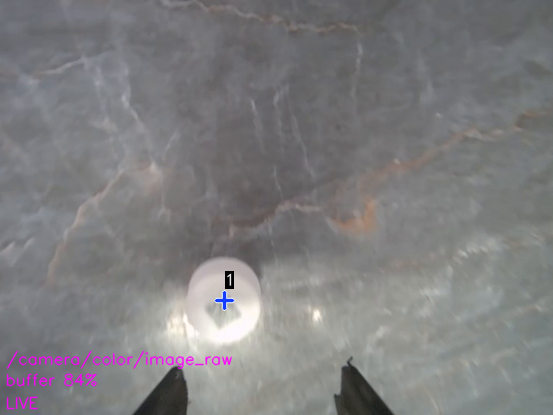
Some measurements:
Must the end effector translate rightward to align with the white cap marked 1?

no

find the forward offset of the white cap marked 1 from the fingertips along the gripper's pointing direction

15mm

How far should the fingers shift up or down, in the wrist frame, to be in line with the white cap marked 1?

23mm up

